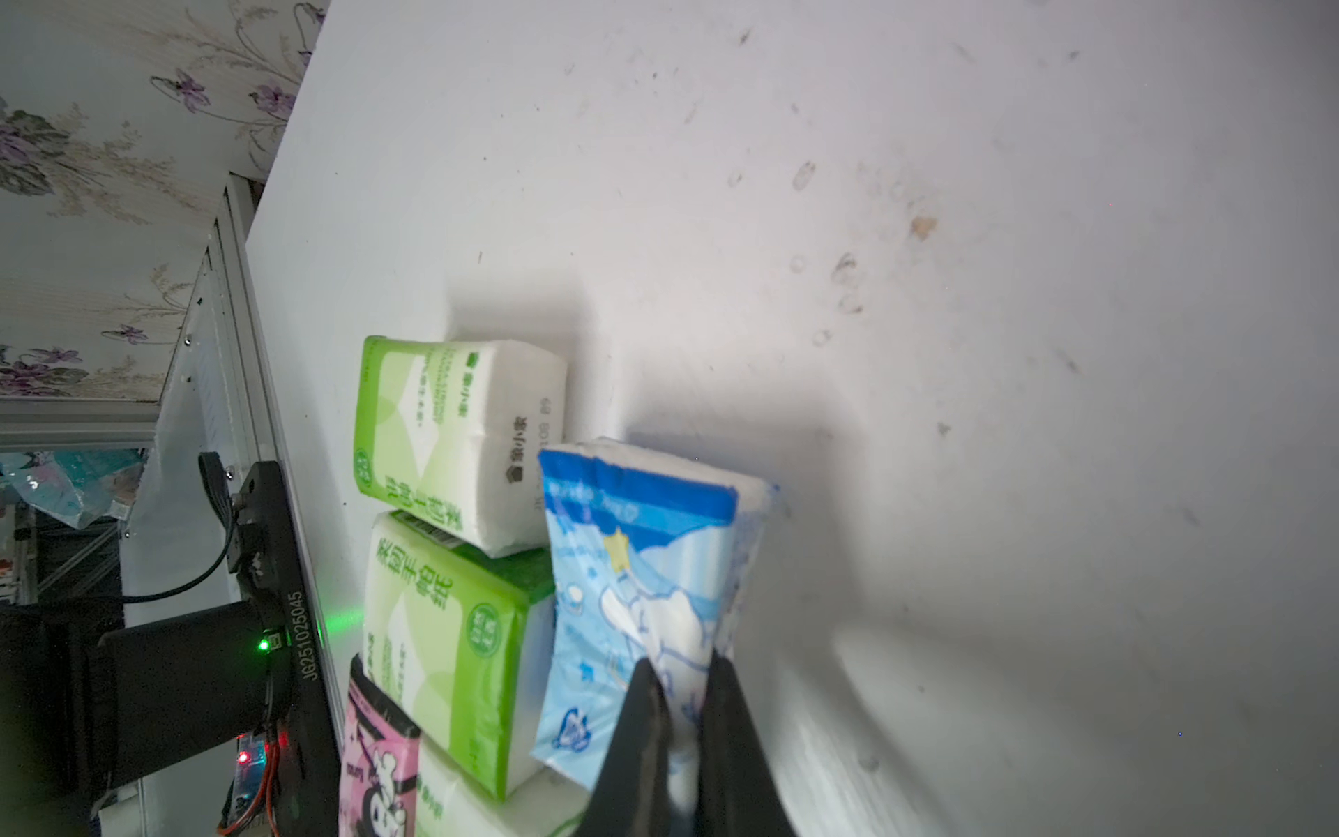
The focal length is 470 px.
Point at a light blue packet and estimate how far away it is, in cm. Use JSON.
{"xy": [653, 518], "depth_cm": 8.3}
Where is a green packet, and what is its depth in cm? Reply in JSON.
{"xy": [457, 420], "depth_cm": 12.3}
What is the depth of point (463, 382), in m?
0.122
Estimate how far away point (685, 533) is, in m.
0.079
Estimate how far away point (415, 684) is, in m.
0.134
